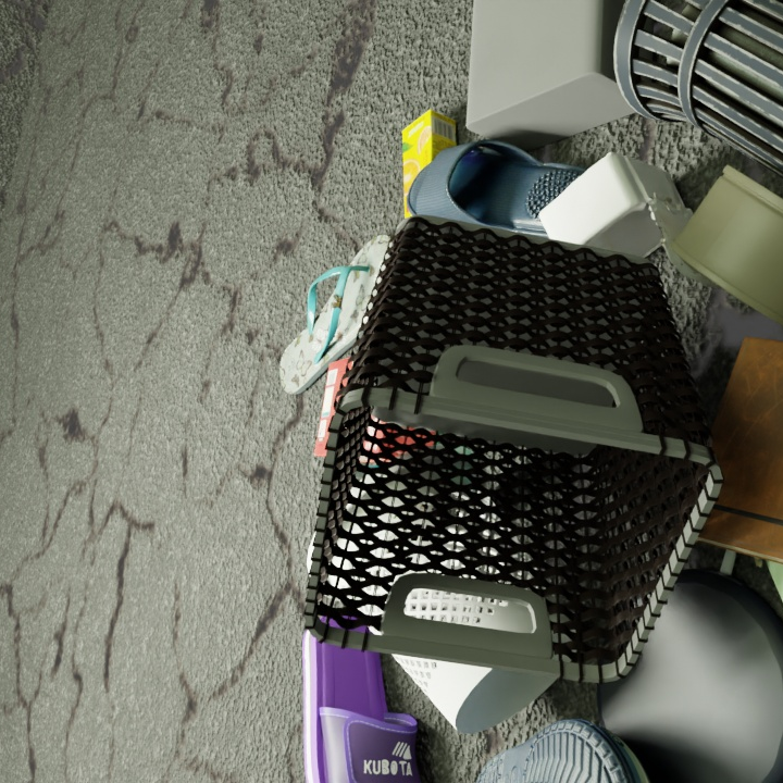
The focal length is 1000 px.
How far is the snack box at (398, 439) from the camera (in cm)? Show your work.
Edge pixels: (314, 441), (432, 442)
Real size ≈ 12.8 cm
Apparent size = √((432 - 314)² + (442 - 441)²) = 118 px
Depth = focal length × real size / apparent size = 1000 × 12.8 / 118 = 108.5 cm
